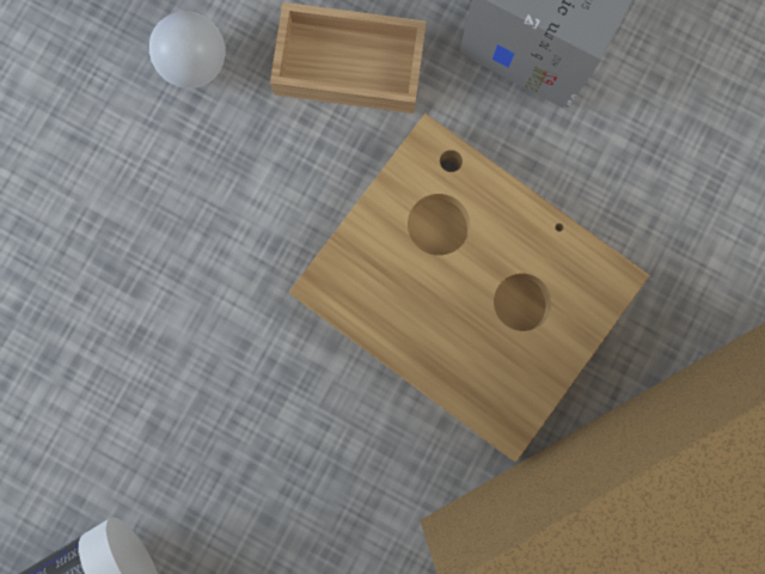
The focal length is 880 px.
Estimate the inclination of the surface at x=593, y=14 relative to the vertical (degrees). 90
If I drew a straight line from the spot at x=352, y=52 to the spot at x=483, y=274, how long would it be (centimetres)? 14.6
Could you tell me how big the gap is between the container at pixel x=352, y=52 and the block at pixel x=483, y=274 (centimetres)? 0.8
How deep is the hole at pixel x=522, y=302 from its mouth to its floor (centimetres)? 1.6
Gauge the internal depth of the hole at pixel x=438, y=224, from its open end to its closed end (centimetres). 1.4
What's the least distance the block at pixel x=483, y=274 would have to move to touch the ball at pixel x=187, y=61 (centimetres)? 10.3
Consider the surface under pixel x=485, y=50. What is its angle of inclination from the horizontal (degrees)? 90
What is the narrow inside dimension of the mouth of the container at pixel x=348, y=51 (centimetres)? 3.7
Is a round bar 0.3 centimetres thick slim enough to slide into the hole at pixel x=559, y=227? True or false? true
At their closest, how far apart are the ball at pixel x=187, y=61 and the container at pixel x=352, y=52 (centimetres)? 2.7
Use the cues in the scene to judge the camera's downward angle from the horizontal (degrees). 84
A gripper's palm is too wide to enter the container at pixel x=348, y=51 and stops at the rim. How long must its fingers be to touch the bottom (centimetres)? 1.6
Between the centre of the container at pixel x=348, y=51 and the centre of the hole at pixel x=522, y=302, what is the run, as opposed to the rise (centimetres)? 16.3
